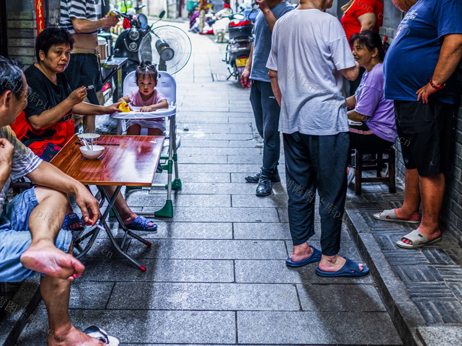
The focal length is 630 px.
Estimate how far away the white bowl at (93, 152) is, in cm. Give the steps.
Edges: (79, 150), (104, 148)
Actual size: about 16.1 cm
Apparent size = sqrt((104 - 79)^2 + (150 - 148)^2) = 25 px
Depth = focal length * actual size / apparent size = 630 * 16.1 / 25 = 405.7 cm
